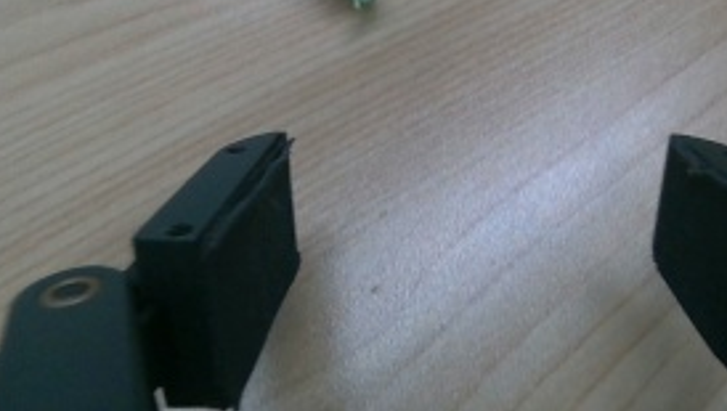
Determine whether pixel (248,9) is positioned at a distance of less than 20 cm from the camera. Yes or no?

Yes.

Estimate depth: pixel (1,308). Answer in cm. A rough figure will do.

About 12 cm.

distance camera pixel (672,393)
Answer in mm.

About 100 mm.

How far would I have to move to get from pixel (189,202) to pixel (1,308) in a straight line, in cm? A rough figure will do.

About 6 cm.

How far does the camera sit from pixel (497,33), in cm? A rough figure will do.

About 14 cm.

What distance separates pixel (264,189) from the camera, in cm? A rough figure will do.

About 9 cm.

